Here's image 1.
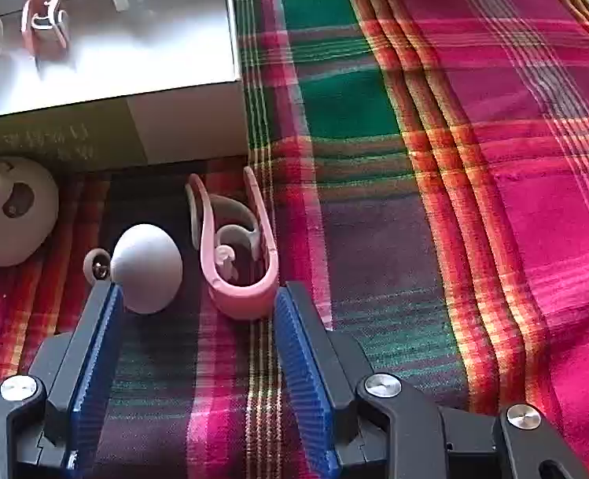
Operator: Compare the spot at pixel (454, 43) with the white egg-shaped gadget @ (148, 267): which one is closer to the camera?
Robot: the white egg-shaped gadget @ (148, 267)
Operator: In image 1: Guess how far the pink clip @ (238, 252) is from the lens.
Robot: 143 mm
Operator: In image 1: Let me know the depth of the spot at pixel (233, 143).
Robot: 168 mm
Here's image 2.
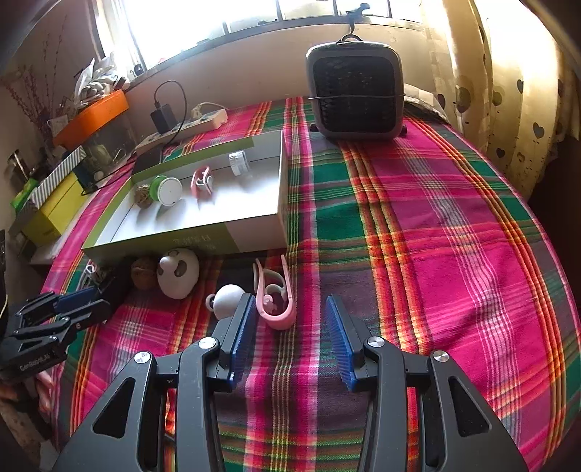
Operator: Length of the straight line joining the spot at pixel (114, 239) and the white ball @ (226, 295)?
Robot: 220 mm
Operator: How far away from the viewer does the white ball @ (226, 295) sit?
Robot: 126 mm
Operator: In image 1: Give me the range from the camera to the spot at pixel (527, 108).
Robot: 188 mm
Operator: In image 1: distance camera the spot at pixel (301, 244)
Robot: 156 mm
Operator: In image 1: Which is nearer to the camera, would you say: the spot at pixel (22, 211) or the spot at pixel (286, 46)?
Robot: the spot at pixel (22, 211)
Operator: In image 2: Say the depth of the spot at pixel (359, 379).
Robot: 64 mm
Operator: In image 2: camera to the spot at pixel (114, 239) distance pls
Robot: 228 mm
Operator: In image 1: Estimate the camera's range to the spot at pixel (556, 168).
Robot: 172 mm
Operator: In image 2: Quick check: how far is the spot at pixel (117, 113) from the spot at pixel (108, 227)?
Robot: 476 mm
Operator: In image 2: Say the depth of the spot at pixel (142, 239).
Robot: 160 mm
